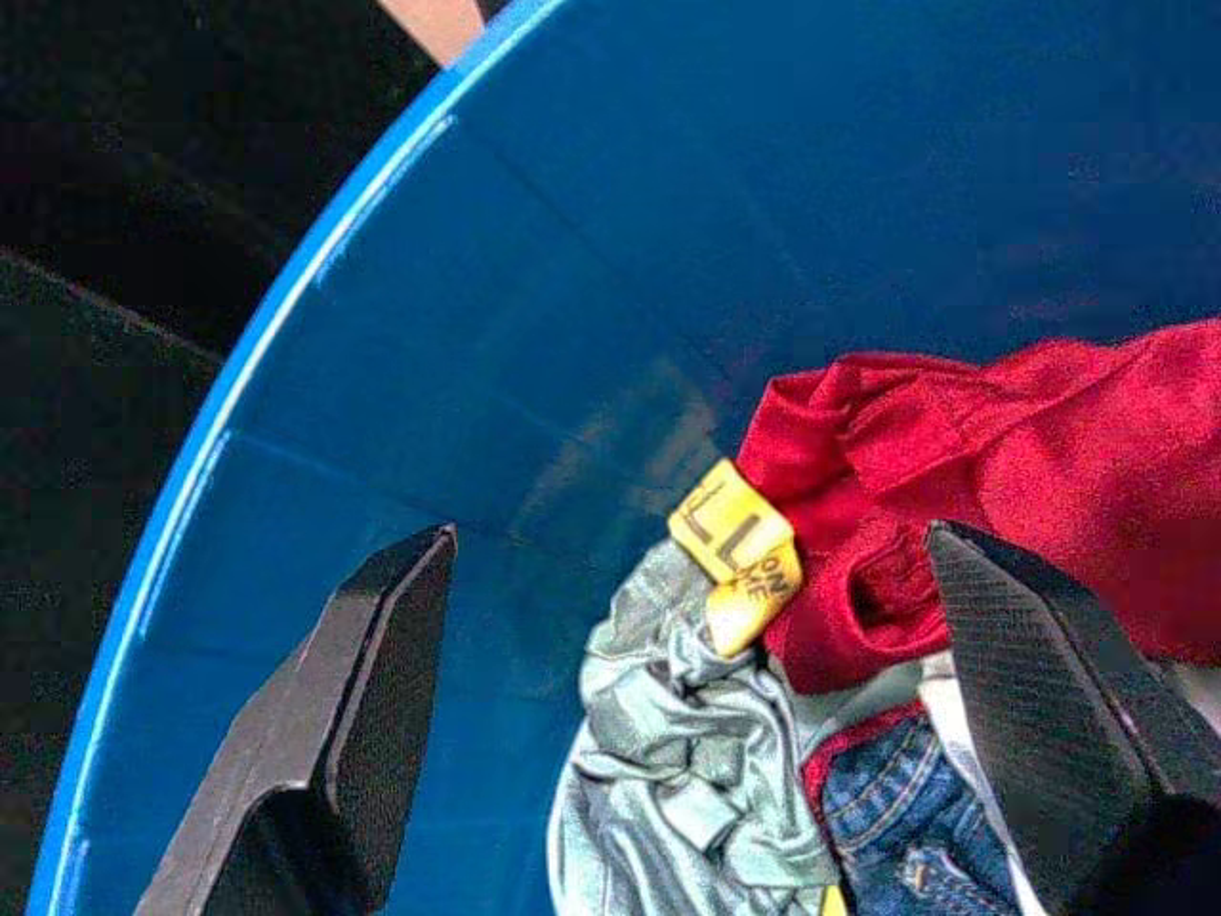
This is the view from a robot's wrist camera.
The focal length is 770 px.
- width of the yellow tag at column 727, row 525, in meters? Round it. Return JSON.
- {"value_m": 0.03}
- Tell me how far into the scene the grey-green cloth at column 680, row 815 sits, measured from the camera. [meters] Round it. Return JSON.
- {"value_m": 0.22}
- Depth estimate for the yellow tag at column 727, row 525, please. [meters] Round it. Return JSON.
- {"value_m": 0.25}
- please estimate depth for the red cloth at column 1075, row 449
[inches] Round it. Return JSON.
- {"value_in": 7}
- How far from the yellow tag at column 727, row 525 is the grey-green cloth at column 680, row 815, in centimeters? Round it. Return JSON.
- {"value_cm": 9}
